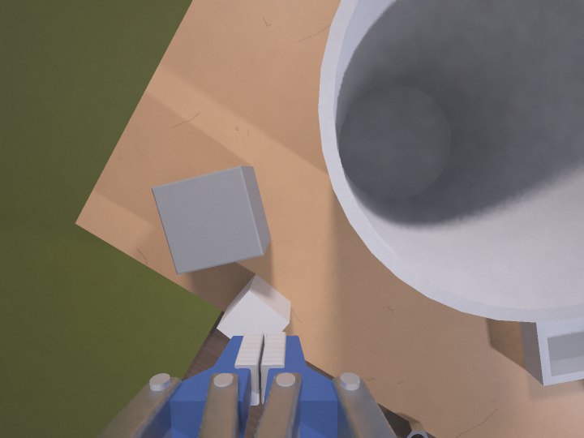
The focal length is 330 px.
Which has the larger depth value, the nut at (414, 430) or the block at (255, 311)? nut
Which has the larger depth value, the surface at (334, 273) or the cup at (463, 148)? surface at (334, 273)
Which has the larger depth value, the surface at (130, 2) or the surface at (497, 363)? surface at (130, 2)
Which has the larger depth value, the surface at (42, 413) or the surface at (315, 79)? surface at (42, 413)
